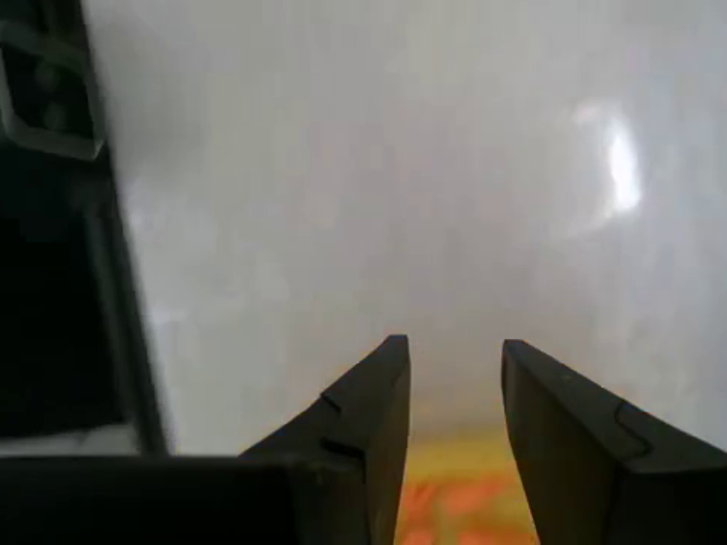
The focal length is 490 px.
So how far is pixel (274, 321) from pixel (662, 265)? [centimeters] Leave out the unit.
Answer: 15.1
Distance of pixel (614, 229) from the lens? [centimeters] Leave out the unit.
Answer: 17.4
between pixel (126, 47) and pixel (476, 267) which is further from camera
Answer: pixel (126, 47)
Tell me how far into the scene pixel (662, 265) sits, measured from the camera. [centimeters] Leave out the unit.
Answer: 17.0
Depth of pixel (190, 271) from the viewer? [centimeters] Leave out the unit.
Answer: 21.2
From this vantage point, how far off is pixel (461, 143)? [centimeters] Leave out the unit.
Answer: 18.7
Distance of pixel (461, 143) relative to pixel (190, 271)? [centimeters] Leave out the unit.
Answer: 12.2
